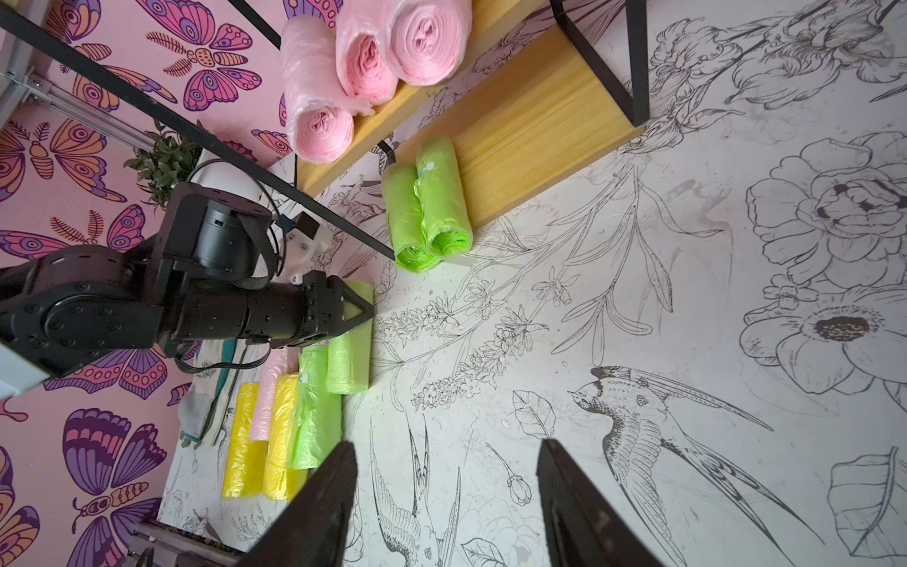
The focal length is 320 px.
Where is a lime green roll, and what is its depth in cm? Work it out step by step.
Location: (439, 187)
Endpoints: (428, 140), (453, 254)
Apparent size = sqrt((453 - 428)^2 + (254 - 140)^2) = 117 px
Actual size: about 13.6 cm
Distance = focal length * actual size / apparent size = 320 * 13.6 / 117 = 37.2 cm
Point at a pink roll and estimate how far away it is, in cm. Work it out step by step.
Location: (426, 28)
Endpoints: (379, 42), (466, 42)
Apparent size = 466 - 379 = 87 px
Actual size: about 5.4 cm
Distance = focal length * actual size / apparent size = 320 * 5.4 / 87 = 19.9 cm
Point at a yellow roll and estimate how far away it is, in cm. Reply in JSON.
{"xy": [243, 473], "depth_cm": 42.9}
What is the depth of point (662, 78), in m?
0.316
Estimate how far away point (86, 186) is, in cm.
65.7
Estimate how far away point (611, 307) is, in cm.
27.9
